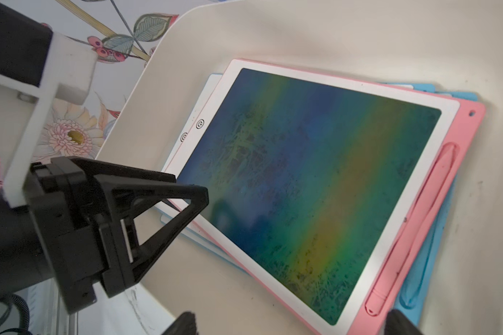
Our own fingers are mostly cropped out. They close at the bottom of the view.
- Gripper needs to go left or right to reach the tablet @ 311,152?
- Right
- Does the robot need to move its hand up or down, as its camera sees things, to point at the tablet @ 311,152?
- Up
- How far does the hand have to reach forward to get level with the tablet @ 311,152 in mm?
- 130 mm
